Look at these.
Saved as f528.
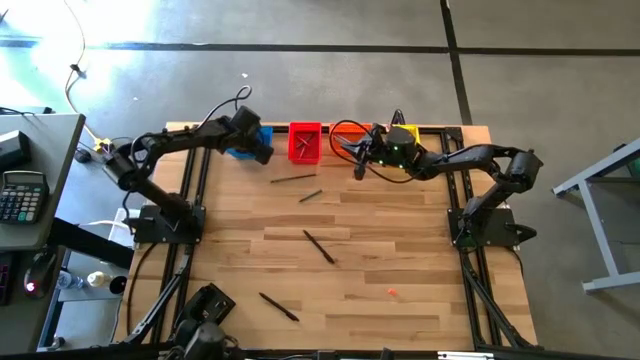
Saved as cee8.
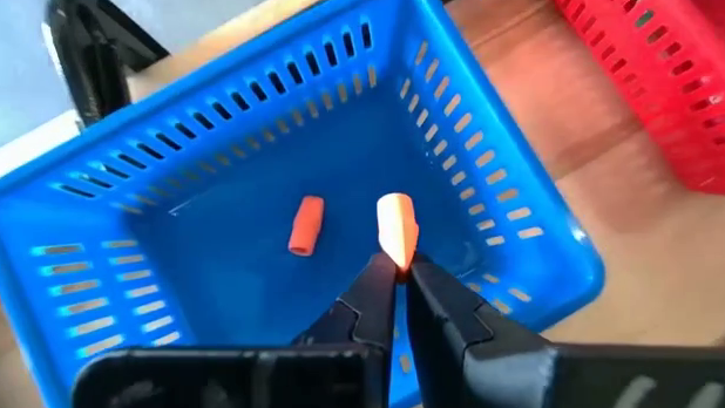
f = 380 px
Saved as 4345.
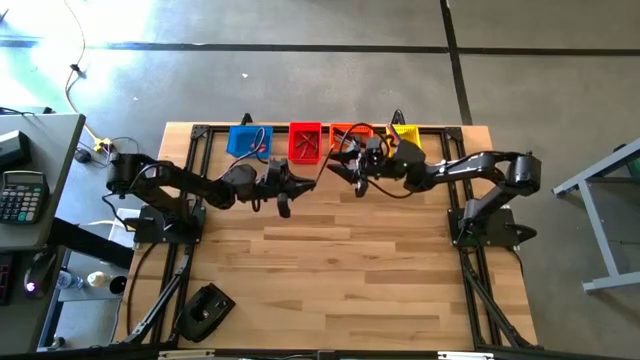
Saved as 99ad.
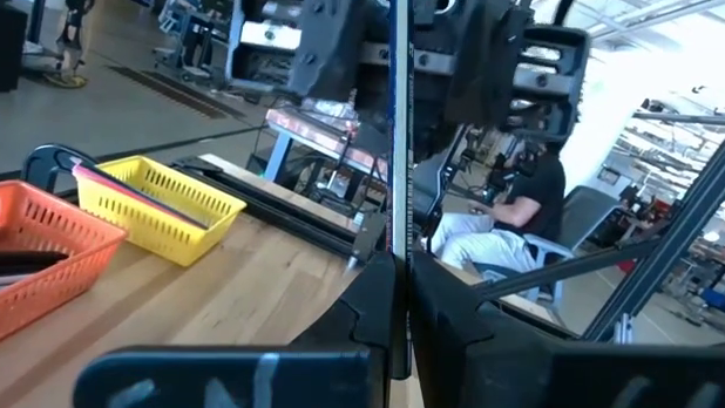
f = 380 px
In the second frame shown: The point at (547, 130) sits 168 mm from the camera.
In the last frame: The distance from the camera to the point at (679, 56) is 4185 mm.
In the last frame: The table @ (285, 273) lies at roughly 500 mm from the camera.
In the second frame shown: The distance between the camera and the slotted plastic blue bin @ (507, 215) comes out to 131 mm.
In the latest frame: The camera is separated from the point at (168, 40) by 5199 mm.
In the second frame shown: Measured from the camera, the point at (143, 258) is 161 mm away.
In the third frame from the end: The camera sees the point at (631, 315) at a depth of 157 mm.
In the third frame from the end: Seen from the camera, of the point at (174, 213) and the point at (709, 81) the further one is the point at (174, 213).
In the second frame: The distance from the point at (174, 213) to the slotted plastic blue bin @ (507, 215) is 137 mm.
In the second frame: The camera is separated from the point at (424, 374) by 80 mm.
